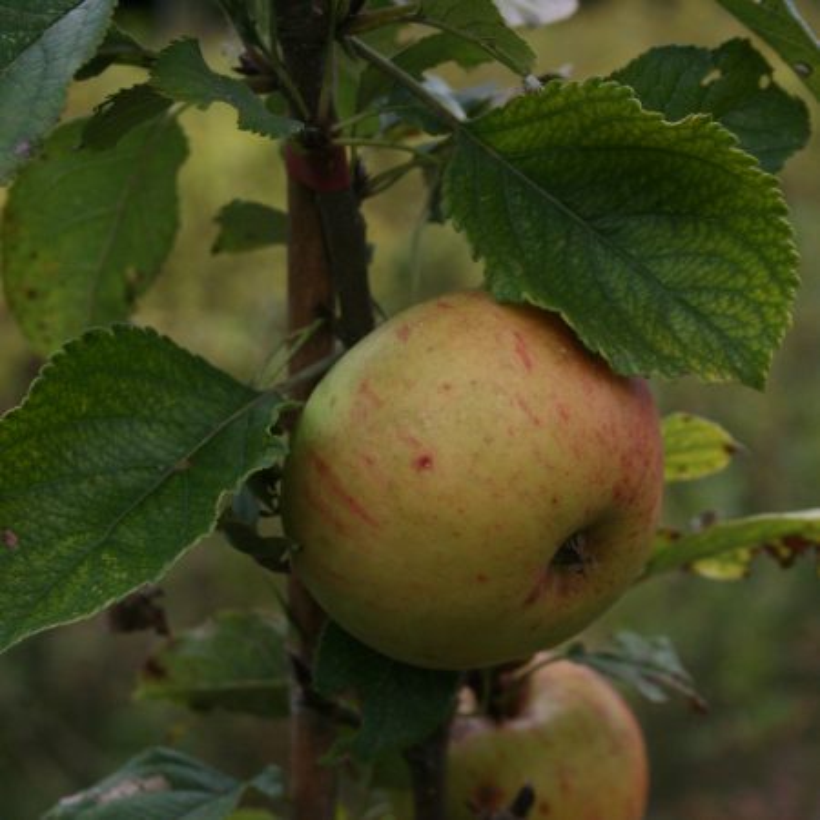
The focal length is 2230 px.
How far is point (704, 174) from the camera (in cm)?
41.8
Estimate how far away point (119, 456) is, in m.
0.417
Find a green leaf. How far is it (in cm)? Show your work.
Pixel: (627, 230)
Edges: (460, 128), (788, 321)
Apparent size = √((788 − 460)² + (321 − 128)²) = 381 px
Actual size ≈ 7.2 cm
Distance from the camera = focal length × actual size / apparent size = 2230 × 7.2 / 381 = 42.1 cm
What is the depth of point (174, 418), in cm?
43.2
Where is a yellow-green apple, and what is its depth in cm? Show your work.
Pixel: (472, 485)
Edges: (301, 576), (644, 387)
Apparent size = √((644 − 301)² + (576 − 387)²) = 392 px
Actual size ≈ 7.4 cm
Distance from the camera = focal length × actual size / apparent size = 2230 × 7.4 / 392 = 42.1 cm
